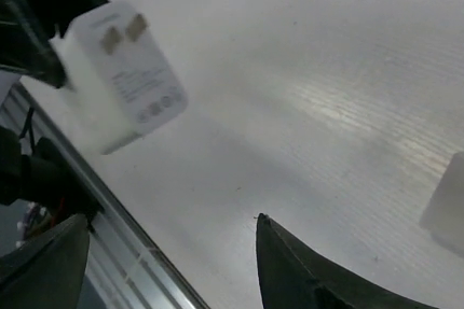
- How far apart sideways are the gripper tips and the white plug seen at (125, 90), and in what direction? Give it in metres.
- 0.020m left
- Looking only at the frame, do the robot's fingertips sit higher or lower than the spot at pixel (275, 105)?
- lower
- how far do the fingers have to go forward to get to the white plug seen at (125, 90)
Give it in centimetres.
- 5.4cm
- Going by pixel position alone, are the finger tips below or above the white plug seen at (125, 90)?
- below
